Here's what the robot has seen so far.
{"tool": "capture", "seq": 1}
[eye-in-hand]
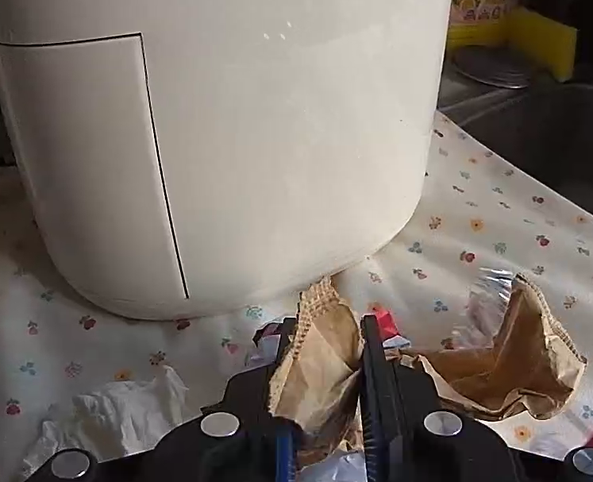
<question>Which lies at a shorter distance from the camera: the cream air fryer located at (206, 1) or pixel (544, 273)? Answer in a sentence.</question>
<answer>In the depth comparison of the cream air fryer located at (206, 1) and pixel (544, 273), the closer one is the cream air fryer located at (206, 1).</answer>
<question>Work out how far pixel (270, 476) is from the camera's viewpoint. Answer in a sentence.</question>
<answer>Pixel (270, 476) is at a depth of 7.3 cm.</answer>
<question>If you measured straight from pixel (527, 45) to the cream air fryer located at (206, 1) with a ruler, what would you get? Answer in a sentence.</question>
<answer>The straight-line distance between pixel (527, 45) and the cream air fryer located at (206, 1) is 45.4 cm.</answer>
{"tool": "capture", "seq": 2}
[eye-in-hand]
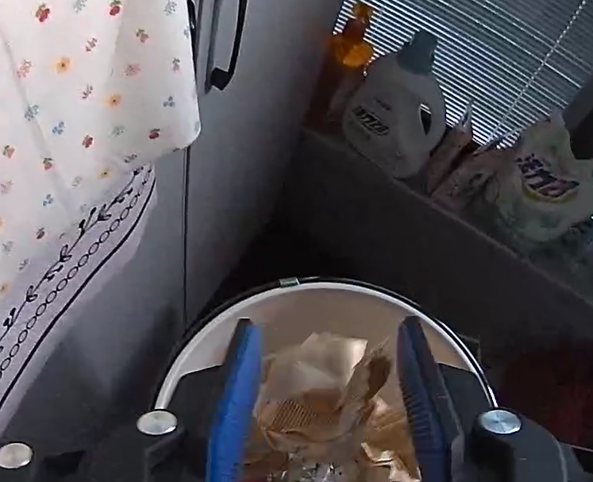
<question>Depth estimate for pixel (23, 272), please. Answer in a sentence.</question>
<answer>The estimated depth of pixel (23, 272) from the camera is 24.3 cm.</answer>
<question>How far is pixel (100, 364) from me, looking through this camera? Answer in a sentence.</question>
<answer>Pixel (100, 364) sits 54.2 cm from the camera.</answer>
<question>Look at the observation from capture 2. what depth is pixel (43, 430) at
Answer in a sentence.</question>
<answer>The depth of pixel (43, 430) is 46.6 cm.</answer>
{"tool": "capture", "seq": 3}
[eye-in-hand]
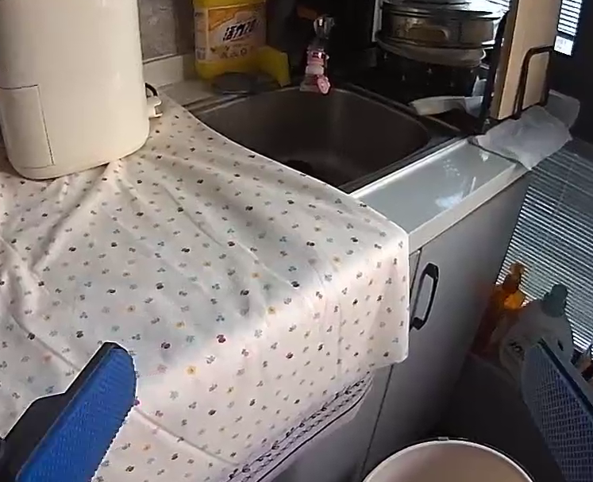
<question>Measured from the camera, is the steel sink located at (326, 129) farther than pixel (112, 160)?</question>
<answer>yes</answer>
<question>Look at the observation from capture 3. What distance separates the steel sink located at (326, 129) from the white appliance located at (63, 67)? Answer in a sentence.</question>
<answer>The estimated distance from the white appliance located at (63, 67) to the steel sink located at (326, 129) is 49.9 cm.</answer>
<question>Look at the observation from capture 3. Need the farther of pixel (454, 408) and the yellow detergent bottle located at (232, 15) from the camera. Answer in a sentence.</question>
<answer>Given pixel (454, 408) and the yellow detergent bottle located at (232, 15), the farther one from the lens is pixel (454, 408).</answer>
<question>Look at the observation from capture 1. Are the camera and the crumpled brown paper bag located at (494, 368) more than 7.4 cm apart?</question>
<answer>yes</answer>
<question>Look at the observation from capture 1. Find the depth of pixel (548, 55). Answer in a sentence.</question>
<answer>From where the picture was taken, pixel (548, 55) is about 44.0 cm away.</answer>
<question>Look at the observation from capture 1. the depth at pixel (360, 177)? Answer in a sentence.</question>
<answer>Pixel (360, 177) has a depth from the camera of 19.9 cm.</answer>
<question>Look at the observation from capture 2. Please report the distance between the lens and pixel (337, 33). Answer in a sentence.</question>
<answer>The distance from the camera to pixel (337, 33) comes out to 71.2 cm.</answer>
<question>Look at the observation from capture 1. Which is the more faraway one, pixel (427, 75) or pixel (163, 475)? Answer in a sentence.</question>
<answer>Given pixel (427, 75) and pixel (163, 475), the farther one from the lens is pixel (427, 75).</answer>
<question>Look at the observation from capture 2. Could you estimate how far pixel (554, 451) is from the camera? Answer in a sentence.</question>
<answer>Pixel (554, 451) lies at roughly 6.9 cm from the camera.</answer>
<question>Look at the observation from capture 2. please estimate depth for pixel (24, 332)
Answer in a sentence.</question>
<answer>The camera sees pixel (24, 332) at a depth of 28.8 cm.</answer>
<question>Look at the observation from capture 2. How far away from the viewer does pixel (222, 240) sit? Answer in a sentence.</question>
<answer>The camera depth at pixel (222, 240) is 75.8 cm.</answer>
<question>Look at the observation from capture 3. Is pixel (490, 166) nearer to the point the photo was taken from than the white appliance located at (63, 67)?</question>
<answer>no</answer>
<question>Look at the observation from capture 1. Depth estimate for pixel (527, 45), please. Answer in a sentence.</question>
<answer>The distance from the camera to pixel (527, 45) comes out to 45.5 cm.</answer>
